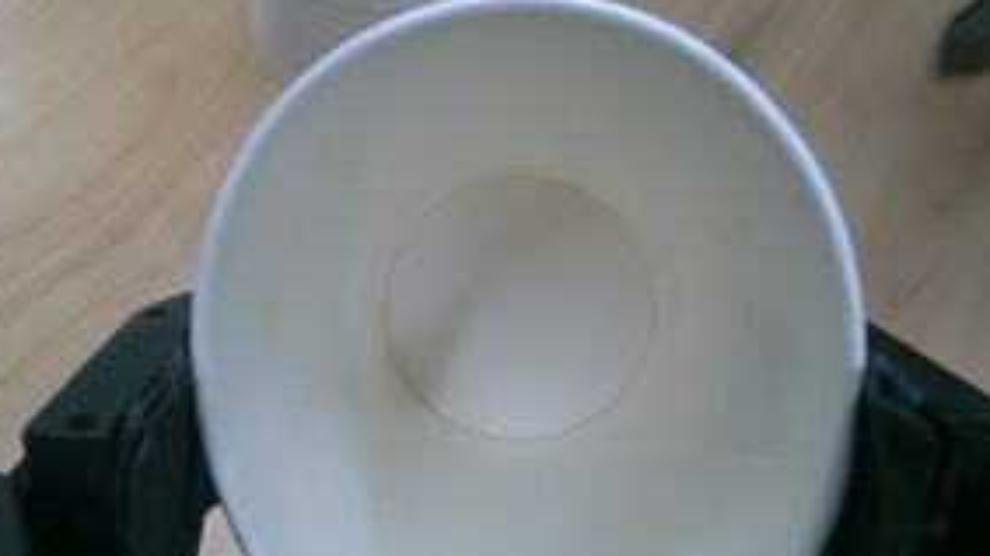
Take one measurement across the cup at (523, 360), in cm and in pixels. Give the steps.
Real size: about 7.3 cm
Edges: (194, 360), (862, 360)
Apparent size = 862 - 194 = 668 px
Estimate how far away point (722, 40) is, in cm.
27.3
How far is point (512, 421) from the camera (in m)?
0.119
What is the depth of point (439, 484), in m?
0.103
